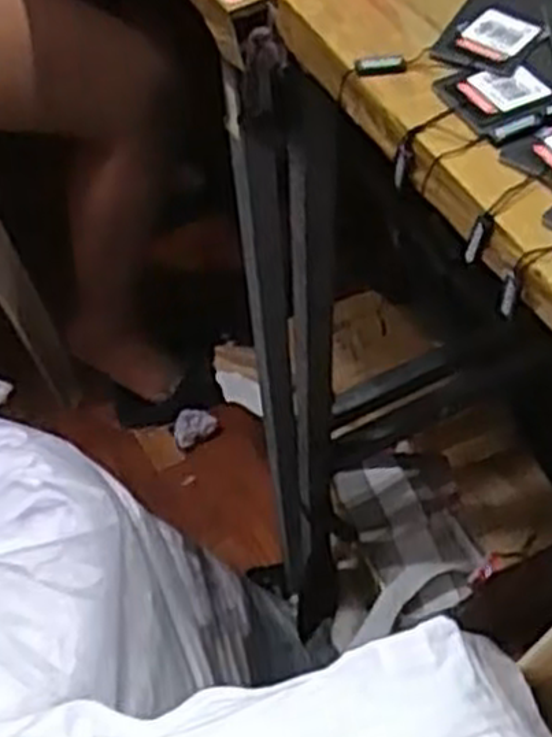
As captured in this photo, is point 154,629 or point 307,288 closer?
point 307,288

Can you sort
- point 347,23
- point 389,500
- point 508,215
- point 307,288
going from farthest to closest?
1. point 389,500
2. point 307,288
3. point 347,23
4. point 508,215

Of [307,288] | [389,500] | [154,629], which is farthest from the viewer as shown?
[389,500]

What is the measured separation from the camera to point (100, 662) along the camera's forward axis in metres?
0.803

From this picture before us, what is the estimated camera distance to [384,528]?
1.213m

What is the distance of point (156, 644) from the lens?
3.013 ft

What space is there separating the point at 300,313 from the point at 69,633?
31.5 cm

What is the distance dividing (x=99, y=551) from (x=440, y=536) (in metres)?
0.469

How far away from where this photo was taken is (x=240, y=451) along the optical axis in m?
1.441

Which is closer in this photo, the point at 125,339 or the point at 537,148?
the point at 537,148

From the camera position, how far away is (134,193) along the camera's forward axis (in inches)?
48.22

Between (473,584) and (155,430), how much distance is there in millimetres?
562

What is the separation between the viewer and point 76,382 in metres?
1.448

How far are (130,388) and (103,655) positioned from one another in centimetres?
69.2

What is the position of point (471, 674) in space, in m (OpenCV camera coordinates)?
(0.116, 0.181, 0.609)

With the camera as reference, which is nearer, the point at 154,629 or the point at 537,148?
the point at 537,148

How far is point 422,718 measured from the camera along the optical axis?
57.5 centimetres

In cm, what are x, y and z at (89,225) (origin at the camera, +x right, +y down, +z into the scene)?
(-22.4, -17.2, 125.4)

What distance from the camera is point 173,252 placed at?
5.608 ft

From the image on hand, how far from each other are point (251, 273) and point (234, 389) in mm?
461

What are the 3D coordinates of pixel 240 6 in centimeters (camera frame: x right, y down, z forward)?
(-2.2, -22.9, 65.6)

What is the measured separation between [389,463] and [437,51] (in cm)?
74.9

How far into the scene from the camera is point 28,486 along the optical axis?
921 millimetres
